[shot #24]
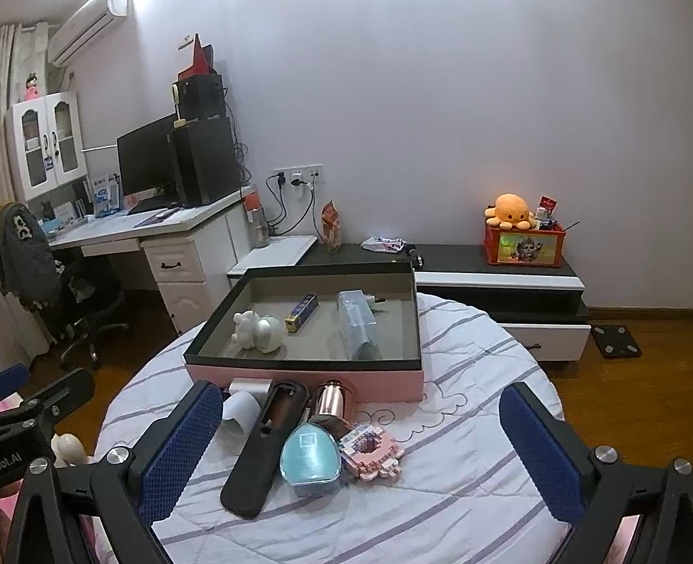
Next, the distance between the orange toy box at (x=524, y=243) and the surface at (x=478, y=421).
109.7cm
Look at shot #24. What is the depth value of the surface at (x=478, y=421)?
30.0cm
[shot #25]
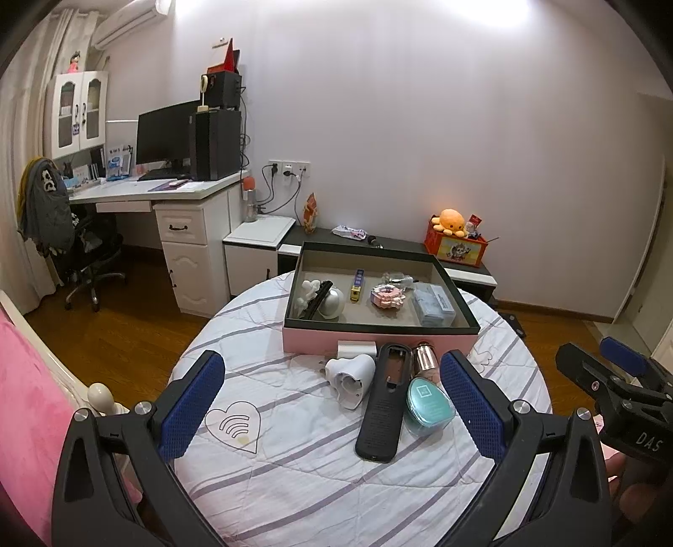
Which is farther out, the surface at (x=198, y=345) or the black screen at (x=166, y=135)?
The black screen at (x=166, y=135)
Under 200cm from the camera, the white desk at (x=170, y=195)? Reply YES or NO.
YES
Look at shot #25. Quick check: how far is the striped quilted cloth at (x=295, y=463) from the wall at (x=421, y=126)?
150.4cm
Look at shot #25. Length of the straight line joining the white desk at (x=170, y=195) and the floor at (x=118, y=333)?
87.7cm
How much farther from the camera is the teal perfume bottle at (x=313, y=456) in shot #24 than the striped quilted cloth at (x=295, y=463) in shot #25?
5.5cm
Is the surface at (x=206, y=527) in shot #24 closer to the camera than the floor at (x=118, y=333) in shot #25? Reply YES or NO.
YES
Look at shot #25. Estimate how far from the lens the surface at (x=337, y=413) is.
26.8cm
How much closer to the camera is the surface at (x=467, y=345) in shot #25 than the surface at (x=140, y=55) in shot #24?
99.7cm
